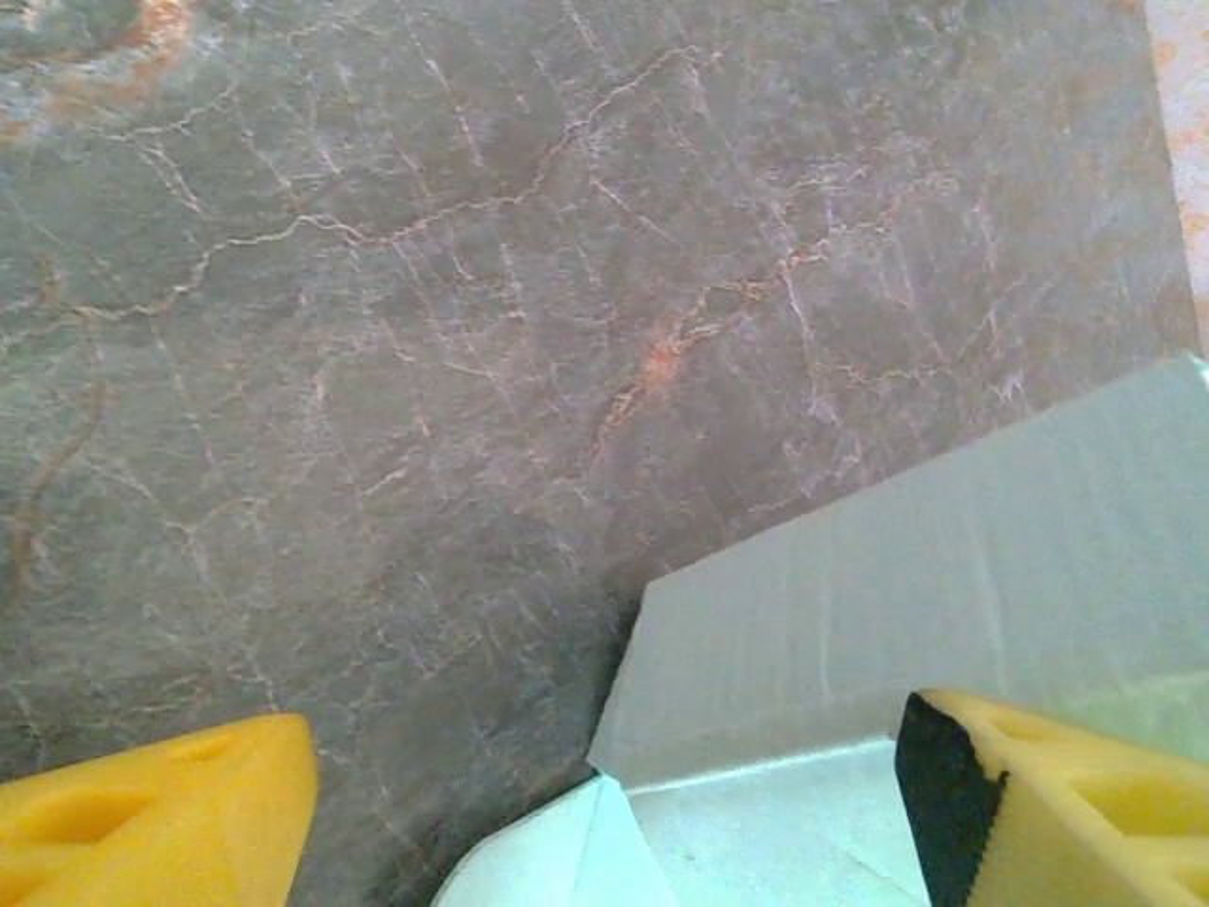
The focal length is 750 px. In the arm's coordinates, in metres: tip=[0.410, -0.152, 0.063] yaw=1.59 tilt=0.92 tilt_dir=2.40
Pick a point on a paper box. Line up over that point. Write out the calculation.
Paper box: pixel (907, 567)
Spot straight below the gripper: (420, 688)
Error right in the image ≈ 0.046 m
Error up in the image ≈ 0.020 m
Image right, in the arm's axes = (cos(yaw), sin(yaw)) = (cos(1.59), sin(1.59)) = (-0.019, 1.000)
Image up, in the arm's axes = (-sin(yaw), cos(yaw)) = (-1.000, -0.019)
Move = error right * image right + error up * image up = 0.046 * (-0.019, 1.000) + 0.020 * (-1.000, -0.019) = (-0.021, 0.046) m
New position = tip + move = (0.410, -0.152) + (-0.021, 0.046) = (0.389, -0.106) m
Length of the move = sqrt((-0.021)^2 + 0.046^2) = 0.051 m
Lined up already (within 0.02 m)? 0.051 >= 0.02, so no
